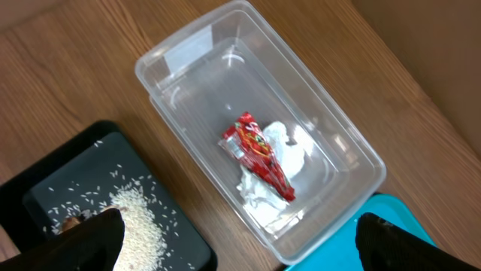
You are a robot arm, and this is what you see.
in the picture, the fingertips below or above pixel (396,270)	Above.
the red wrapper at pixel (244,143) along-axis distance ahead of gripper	0.232 metres.
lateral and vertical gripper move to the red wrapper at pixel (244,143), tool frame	Right: 0.005 metres / down: 0.088 metres.
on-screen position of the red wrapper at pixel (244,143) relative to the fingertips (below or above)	Above.
